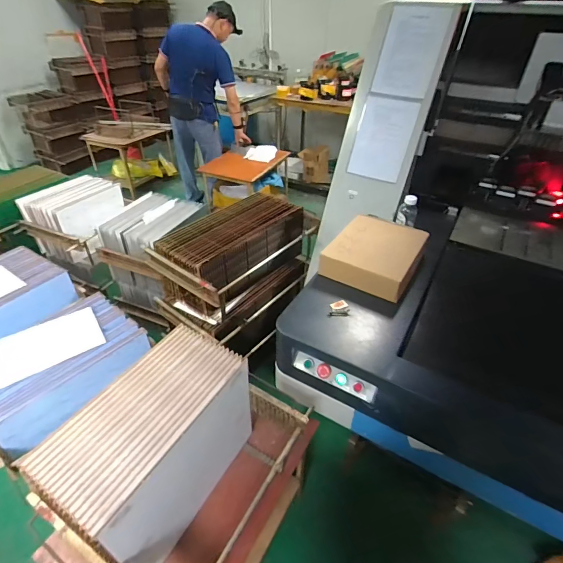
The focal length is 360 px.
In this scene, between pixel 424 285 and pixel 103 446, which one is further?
pixel 424 285

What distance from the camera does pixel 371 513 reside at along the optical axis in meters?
1.332

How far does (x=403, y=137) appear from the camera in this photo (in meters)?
1.448

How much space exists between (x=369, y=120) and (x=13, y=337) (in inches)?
63.47

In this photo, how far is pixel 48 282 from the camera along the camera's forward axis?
1.459 metres

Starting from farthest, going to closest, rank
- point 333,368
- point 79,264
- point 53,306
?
point 79,264 > point 53,306 > point 333,368

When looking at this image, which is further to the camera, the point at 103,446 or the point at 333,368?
the point at 333,368

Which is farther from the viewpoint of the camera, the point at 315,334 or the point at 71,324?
the point at 71,324

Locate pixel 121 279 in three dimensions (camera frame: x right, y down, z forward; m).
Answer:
(-0.862, -0.009, 1.923)

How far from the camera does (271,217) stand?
5.246ft

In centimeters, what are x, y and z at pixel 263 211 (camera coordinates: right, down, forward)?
(-8.3, -31.4, 159.8)

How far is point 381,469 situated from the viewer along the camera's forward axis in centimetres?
133.2

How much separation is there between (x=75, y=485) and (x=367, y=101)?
1598mm

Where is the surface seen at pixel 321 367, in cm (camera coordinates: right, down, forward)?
(11.1, 24.1, 99.9)

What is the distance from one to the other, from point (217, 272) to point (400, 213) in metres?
0.742

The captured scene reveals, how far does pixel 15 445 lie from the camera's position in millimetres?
1055

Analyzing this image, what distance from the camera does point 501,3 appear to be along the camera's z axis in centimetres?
137.9

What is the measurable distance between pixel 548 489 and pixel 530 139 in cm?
122.0

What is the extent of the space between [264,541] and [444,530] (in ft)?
2.073

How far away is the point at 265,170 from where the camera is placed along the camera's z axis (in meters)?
2.855

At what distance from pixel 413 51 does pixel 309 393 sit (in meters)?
1.300

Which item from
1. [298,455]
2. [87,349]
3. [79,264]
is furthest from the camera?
[79,264]

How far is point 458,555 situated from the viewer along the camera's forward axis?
123.4cm
